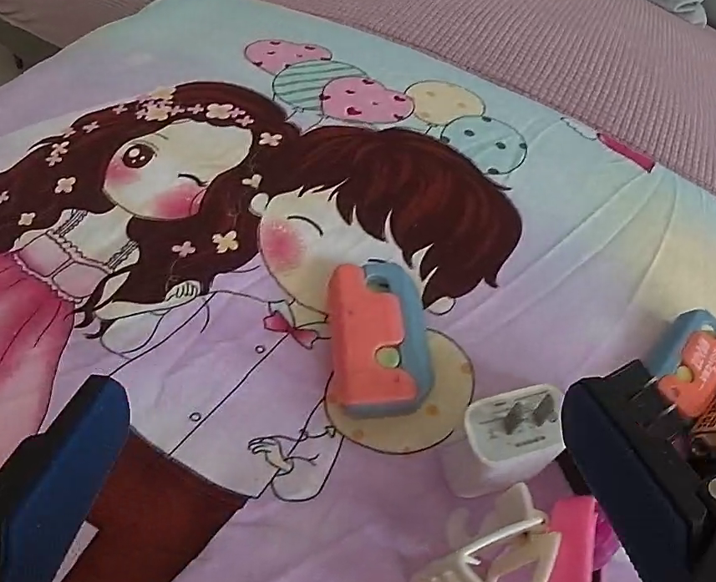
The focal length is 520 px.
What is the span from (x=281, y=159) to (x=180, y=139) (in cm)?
6.6

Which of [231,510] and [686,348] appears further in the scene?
[686,348]

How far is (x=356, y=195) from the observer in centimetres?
27.7

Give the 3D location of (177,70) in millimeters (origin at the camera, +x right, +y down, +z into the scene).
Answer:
(-132, -159, 333)

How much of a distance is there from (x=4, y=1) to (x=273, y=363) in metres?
1.052

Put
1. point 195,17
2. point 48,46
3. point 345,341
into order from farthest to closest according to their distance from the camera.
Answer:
point 48,46 → point 195,17 → point 345,341

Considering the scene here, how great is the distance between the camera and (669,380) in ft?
0.687

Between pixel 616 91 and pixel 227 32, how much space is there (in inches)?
13.81

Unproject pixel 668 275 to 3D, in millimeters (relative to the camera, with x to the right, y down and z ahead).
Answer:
(186, -5, 268)

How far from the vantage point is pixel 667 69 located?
0.442m

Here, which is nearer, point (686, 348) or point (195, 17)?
point (686, 348)

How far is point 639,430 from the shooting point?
0.088 m

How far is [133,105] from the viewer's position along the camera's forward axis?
30.4 centimetres

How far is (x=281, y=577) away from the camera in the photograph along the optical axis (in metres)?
0.168

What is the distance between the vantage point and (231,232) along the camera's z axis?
26.0 cm

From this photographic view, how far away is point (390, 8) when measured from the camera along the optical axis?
46.0cm

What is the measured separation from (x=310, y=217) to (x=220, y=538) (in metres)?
0.164

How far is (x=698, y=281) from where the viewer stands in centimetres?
26.7

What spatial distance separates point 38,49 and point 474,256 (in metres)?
0.954

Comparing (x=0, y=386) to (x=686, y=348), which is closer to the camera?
(x=0, y=386)

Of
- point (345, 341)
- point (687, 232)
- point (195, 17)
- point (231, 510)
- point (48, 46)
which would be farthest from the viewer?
point (48, 46)

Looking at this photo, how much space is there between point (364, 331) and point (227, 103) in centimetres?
18.9

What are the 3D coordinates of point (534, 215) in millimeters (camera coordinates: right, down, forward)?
(103, -43, 285)
